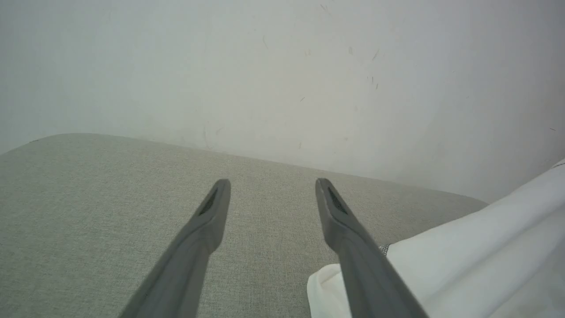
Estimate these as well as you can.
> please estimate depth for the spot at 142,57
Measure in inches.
19.4
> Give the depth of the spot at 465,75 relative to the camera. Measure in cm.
54.6
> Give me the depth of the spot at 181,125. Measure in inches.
22.7
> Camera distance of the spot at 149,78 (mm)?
516
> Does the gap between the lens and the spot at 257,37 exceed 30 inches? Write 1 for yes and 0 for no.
0
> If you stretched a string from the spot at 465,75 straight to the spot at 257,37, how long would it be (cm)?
54.0
